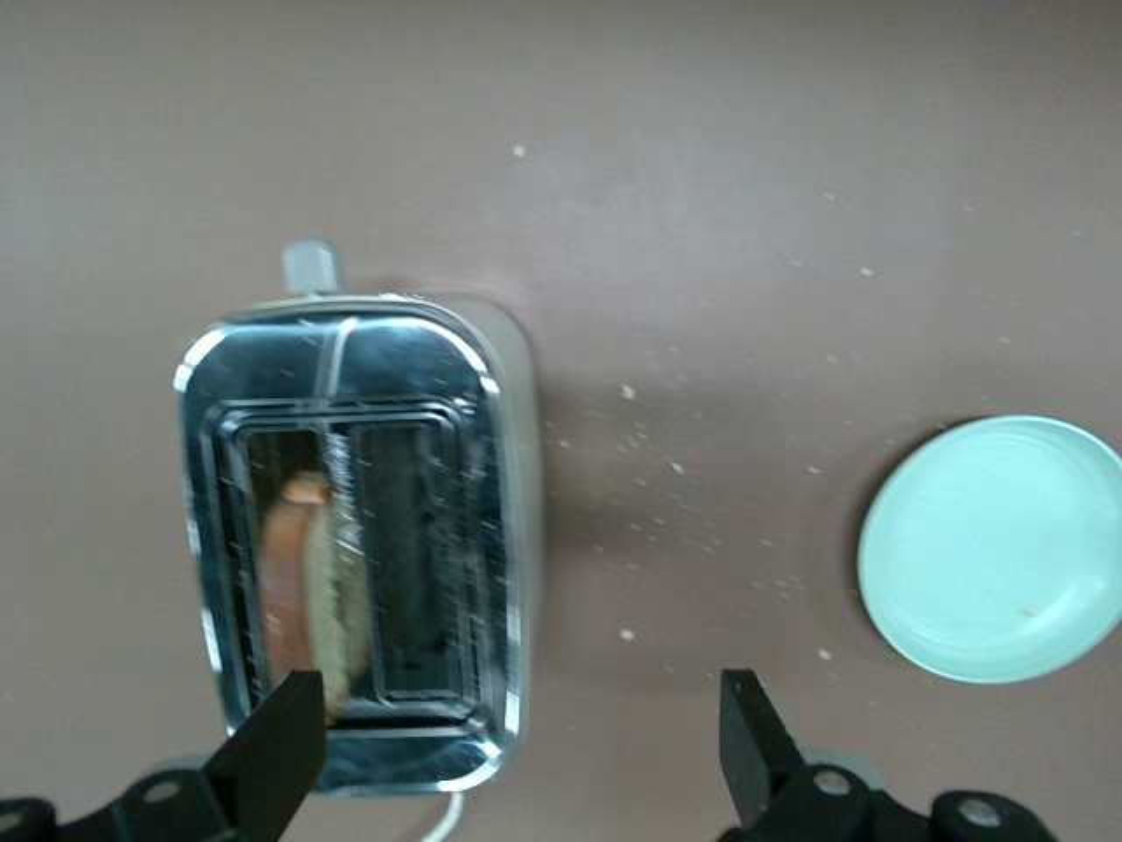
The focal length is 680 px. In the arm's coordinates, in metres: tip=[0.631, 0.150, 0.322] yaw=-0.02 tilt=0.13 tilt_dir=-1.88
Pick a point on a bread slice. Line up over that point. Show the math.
Bread slice: pixel (312, 592)
Where the gripper would land: (570, 416)
Error right in the image ≈ -0.100 m
Error up in the image ≈ -0.029 m
Image right, in the arm's axes = (cos(yaw), sin(yaw)) = (cos(-0.02), sin(-0.02)) = (1.000, -0.020)
Image up, in the arm's axes = (-sin(yaw), cos(yaw)) = (0.020, 1.000)
Move = error right × image right + error up × image up = -0.100 × (1.000, -0.020) + (-0.029) × (0.020, 1.000) = (-0.101, -0.027) m
Goal = tip + move = (0.631, 0.150) + (-0.101, -0.027) = (0.530, 0.123) m
Length of the move = √((-0.101)² + (-0.027)²) = 0.105 m
Lined up to begin with (within 0.02 m)? 0.105 ≥ 0.02, so no
